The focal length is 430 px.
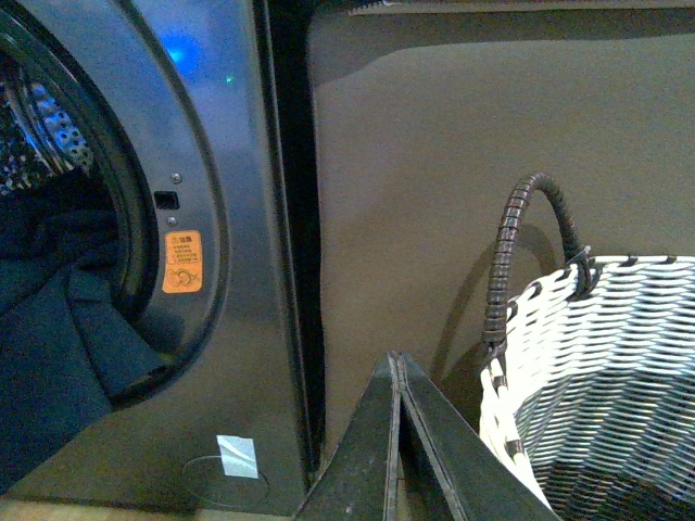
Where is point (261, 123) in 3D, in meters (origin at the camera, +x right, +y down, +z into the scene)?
(-0.062, -0.102, 0.307)

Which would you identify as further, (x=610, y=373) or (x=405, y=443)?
(x=610, y=373)

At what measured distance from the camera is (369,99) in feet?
1.011

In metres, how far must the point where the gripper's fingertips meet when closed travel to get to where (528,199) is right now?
0.184

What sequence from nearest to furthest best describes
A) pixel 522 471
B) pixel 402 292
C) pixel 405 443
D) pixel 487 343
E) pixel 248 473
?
pixel 405 443, pixel 522 471, pixel 487 343, pixel 402 292, pixel 248 473

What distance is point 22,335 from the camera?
0.397 meters

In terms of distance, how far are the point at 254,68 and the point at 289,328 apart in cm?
22.3

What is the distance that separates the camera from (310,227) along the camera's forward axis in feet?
1.267

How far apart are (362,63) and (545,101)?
12.9 cm

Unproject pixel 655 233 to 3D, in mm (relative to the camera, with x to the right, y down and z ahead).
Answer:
(242, -25, 336)

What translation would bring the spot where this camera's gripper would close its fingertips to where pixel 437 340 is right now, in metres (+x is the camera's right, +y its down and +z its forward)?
(0.076, 0.048, 0.309)

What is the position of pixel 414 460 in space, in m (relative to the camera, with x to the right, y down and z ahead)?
(0.012, 0.036, 0.080)

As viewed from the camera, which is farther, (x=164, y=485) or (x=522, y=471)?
(x=164, y=485)

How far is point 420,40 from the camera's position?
0.286 m

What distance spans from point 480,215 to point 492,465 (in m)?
0.297

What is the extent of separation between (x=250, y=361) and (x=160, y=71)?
0.868 ft

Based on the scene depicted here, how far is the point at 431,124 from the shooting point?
1.020 feet

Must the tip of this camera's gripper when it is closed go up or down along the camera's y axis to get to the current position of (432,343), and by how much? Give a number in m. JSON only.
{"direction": "down", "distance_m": 0.052}

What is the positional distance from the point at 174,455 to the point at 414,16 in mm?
518

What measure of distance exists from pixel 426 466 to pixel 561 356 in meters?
0.343

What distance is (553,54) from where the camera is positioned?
0.282 metres

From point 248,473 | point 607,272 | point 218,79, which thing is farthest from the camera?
point 248,473

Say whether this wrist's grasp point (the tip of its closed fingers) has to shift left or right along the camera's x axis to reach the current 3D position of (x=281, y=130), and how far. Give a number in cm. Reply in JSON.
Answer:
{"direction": "left", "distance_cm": 5.8}

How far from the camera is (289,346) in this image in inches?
16.25

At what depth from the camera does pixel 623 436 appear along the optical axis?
0.440 metres

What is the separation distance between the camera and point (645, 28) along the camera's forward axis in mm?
270

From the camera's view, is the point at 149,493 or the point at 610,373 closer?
the point at 610,373
